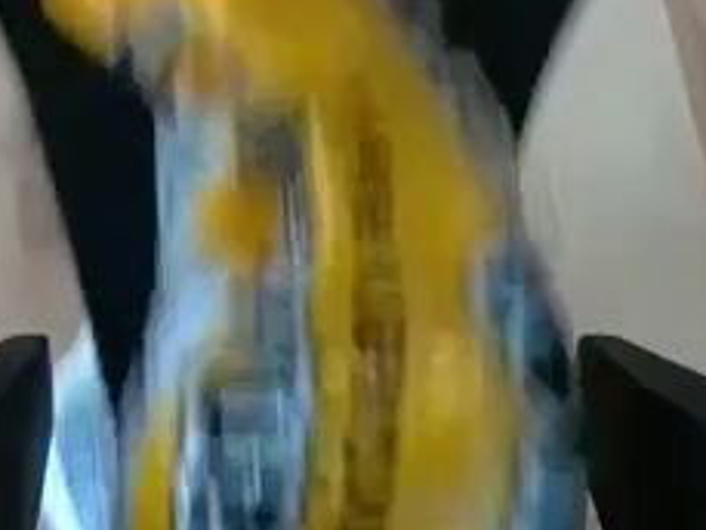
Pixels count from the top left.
> How far off is point [439, 309] from point [581, 315] in inches? Round it. Digits only.
7
> Quick one: depth of point [581, 315] in inches? Round it. Digits only.
9
> How far off is point [439, 509] from whoever took this picture in inches? Round it. Digits only.
3
> How far would I have to move to get from point [393, 432] to point [547, 244] in a straight line in inches? Round it. Digits only.
7
